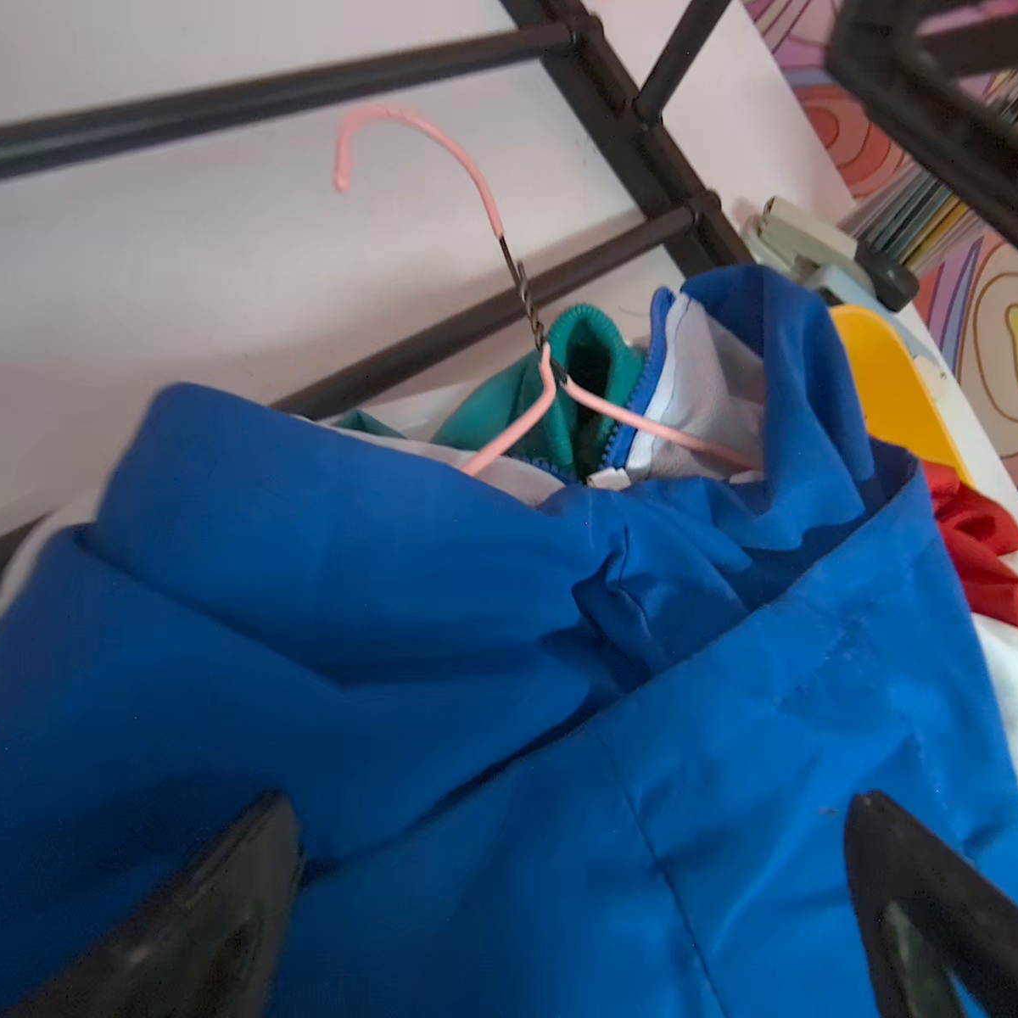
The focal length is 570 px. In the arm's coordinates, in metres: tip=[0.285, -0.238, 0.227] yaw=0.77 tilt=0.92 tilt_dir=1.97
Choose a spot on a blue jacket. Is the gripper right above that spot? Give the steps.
Blue jacket: at (569, 712)
Spot straight below the gripper: (377, 767)
Offset right in the picture ~ 0.017 m
Offset up in the picture ~ 0.018 m
Picture right, in the arm's axes = (cos(yaw), sin(yaw)) = (cos(0.77), sin(0.77)) = (0.718, 0.696)
Picture up, in the arm's axes = (-sin(yaw), cos(yaw)) = (-0.696, 0.718)
Move = offset right * picture right + offset up * picture up = 0.017 * (0.718, 0.696) + 0.018 * (-0.696, 0.718) = (0.000, 0.025) m
Target = tip + move = (0.285, -0.238) + (0.000, 0.025) = (0.285, -0.213) m
Distance to move = sqrt(0.000**2 + 0.025**2) = 0.025 m
Lined up (within 0.02 m)? 0.025 >= 0.02, so no
